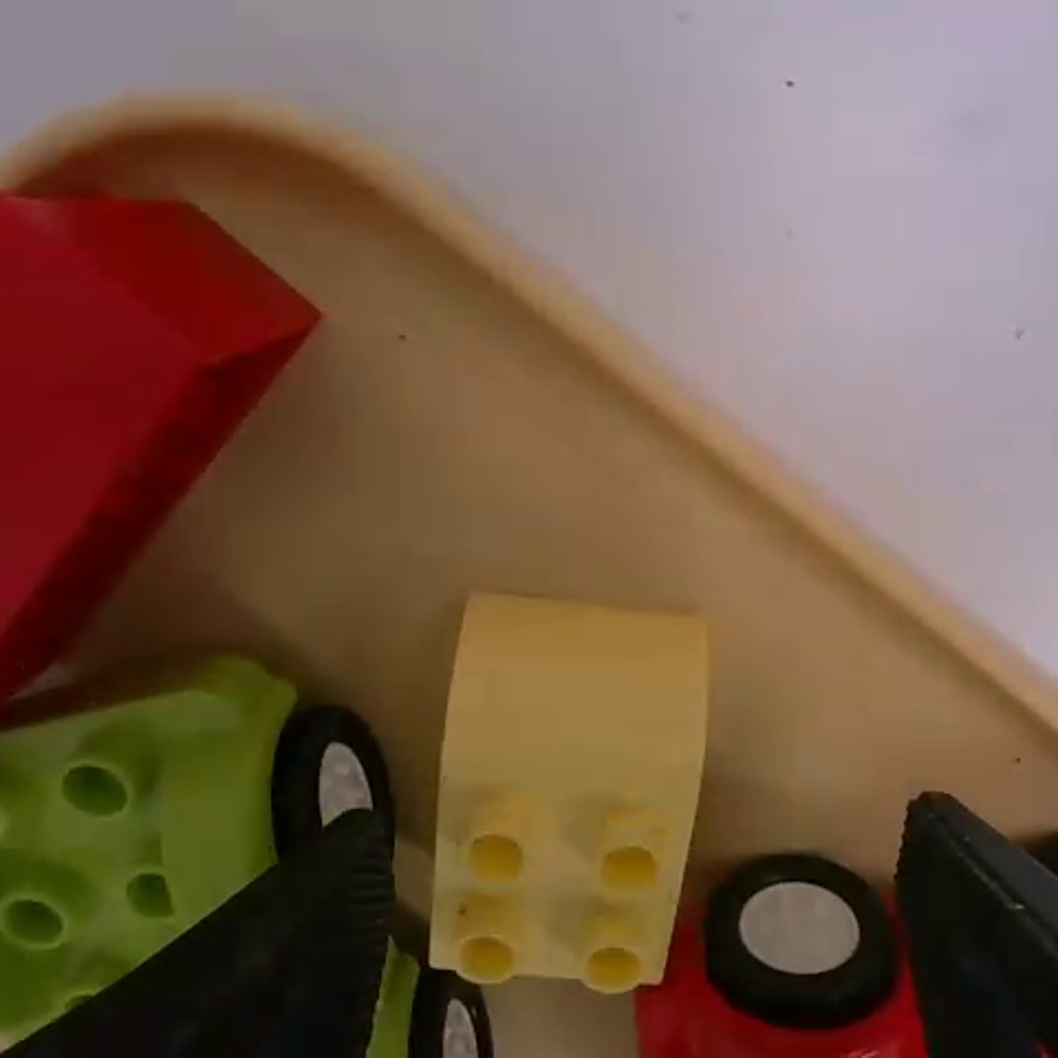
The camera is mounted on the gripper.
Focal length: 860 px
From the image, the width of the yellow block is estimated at 3.2 cm.
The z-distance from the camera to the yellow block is 10.5 cm.
